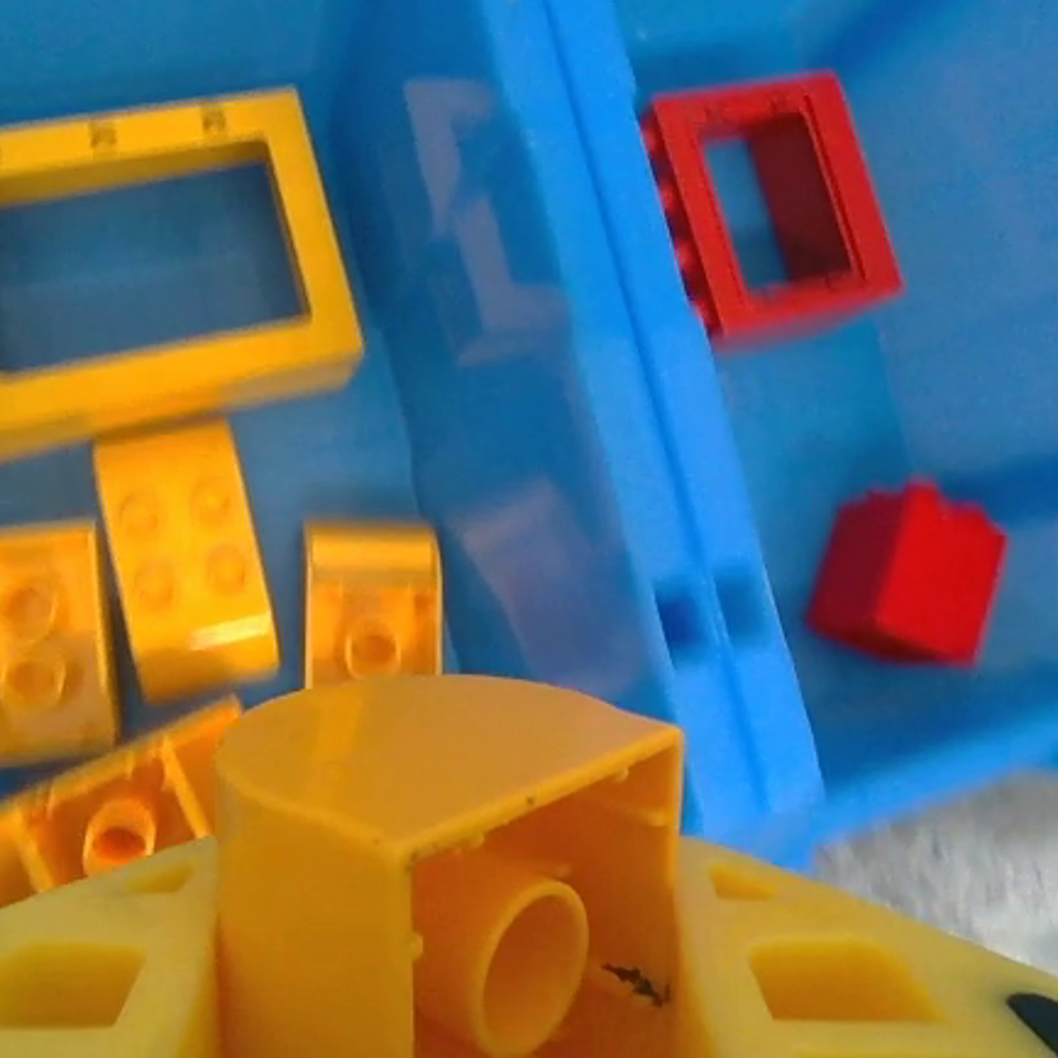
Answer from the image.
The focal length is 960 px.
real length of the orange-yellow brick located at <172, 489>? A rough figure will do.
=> Approximately 60 mm
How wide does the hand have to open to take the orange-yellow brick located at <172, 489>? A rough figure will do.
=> Approximately 31 mm
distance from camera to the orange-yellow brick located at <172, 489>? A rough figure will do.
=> Approximately 217 mm
